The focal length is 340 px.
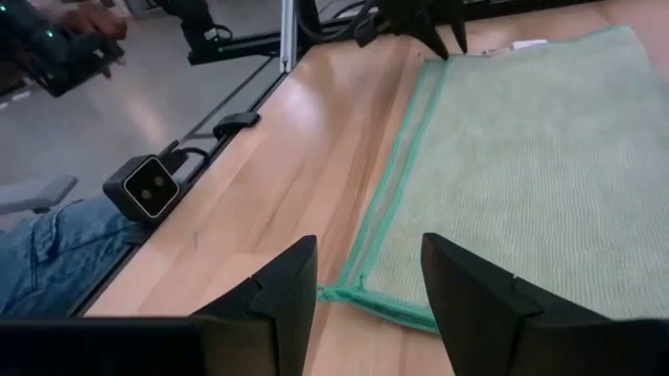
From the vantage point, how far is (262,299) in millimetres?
64

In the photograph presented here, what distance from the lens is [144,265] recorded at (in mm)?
271

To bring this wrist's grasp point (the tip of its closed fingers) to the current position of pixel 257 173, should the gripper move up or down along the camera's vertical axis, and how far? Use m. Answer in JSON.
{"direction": "up", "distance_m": 0.035}

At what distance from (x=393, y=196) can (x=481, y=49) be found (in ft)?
0.936

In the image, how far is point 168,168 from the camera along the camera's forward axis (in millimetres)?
322

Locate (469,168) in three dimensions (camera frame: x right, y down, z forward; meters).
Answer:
(0.105, -0.017, 0.266)

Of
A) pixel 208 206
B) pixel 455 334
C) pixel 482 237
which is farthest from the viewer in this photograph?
pixel 208 206

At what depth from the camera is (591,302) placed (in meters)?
0.170

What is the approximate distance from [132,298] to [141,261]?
37 mm

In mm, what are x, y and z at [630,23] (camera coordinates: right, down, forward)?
(338, -192, 386)

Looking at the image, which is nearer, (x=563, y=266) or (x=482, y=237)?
(x=563, y=266)

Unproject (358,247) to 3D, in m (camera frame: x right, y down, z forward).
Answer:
(0.015, 0.039, 0.234)

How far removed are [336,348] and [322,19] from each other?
0.600m

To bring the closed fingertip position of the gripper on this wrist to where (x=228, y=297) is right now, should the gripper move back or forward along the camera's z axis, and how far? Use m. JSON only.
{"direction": "back", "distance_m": 0.044}

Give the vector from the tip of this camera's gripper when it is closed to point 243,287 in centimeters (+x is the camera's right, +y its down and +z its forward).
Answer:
(-3.0, 0.2, -4.0)

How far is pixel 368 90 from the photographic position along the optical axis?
41.9 centimetres

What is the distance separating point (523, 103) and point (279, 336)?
13.13 inches

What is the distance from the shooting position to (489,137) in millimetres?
291

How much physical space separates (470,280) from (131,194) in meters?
0.292

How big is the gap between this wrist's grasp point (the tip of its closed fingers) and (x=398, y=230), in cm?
13.2

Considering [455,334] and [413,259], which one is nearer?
[455,334]

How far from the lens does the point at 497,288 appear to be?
6.8 cm

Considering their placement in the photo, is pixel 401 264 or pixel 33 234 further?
pixel 33 234

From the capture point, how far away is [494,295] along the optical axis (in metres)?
0.066

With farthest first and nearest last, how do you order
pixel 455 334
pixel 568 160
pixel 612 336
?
1. pixel 568 160
2. pixel 455 334
3. pixel 612 336

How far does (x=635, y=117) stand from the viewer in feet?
0.872
